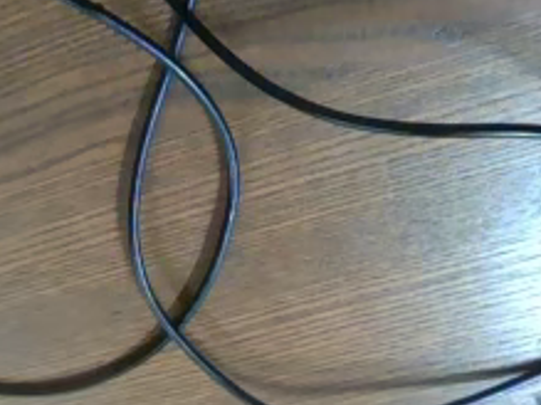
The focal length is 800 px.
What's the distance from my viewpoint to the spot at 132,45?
22.6 cm
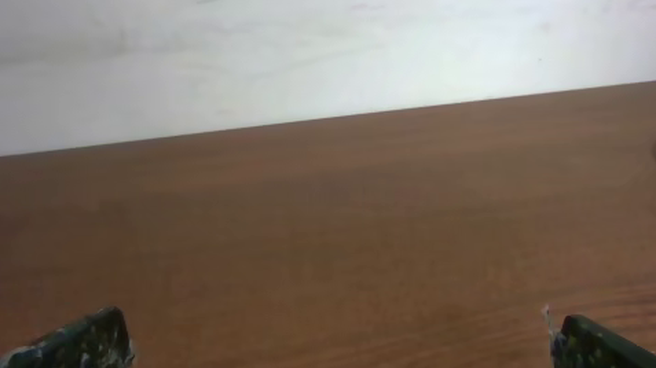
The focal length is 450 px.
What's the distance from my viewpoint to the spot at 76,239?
42.9 cm
